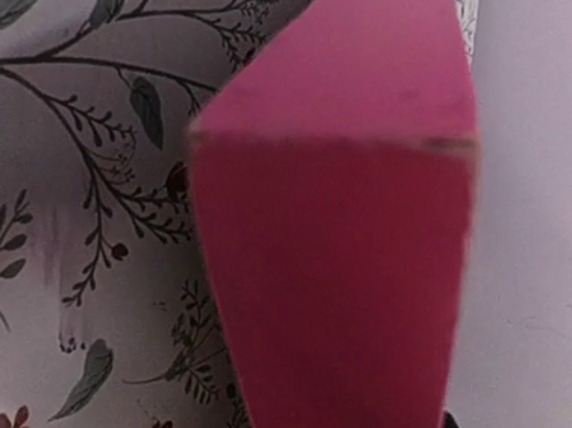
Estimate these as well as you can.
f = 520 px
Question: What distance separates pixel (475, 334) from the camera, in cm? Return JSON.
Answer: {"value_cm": 69.4}

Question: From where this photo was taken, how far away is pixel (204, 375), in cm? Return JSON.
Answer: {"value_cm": 19.4}

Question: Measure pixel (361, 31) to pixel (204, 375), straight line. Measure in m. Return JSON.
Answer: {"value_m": 0.162}

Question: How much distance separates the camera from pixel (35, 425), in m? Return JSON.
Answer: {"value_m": 0.122}

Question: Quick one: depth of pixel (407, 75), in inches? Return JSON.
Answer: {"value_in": 1.9}

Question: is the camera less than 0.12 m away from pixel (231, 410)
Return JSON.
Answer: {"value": false}

